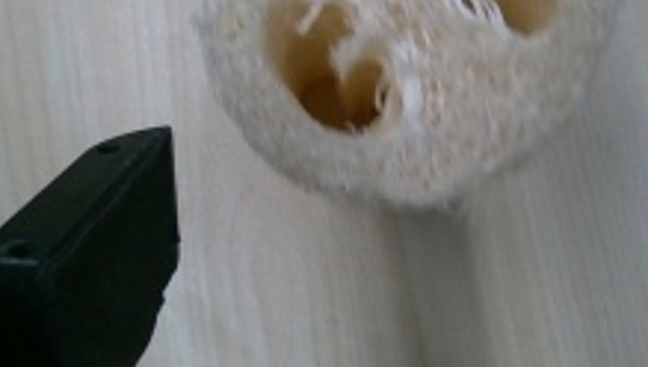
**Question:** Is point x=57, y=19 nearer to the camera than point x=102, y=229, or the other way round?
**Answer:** Point x=102, y=229

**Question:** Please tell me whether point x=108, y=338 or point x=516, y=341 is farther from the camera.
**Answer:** Point x=516, y=341

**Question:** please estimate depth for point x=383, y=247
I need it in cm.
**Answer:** ~17.0 centimeters

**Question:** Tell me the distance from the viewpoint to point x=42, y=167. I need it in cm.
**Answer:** ~17.9 centimeters

